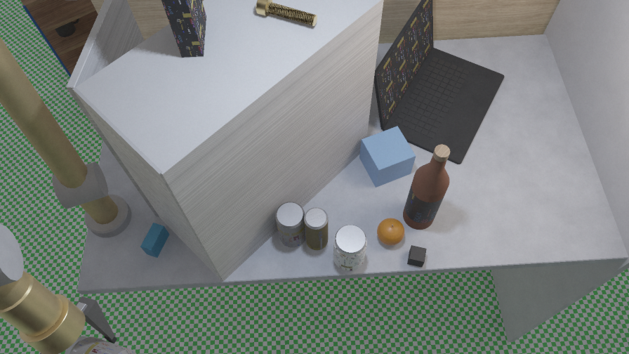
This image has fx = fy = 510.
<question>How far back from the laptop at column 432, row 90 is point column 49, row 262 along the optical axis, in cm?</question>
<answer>approx. 76.6cm</answer>
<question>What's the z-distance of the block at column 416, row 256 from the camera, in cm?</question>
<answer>approx. 117.5cm</answer>
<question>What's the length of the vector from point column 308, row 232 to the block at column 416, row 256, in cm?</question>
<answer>approx. 25.6cm</answer>
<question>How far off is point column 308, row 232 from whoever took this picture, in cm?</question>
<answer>approx. 114.3cm</answer>
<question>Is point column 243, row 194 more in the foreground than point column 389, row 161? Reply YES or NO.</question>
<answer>YES</answer>
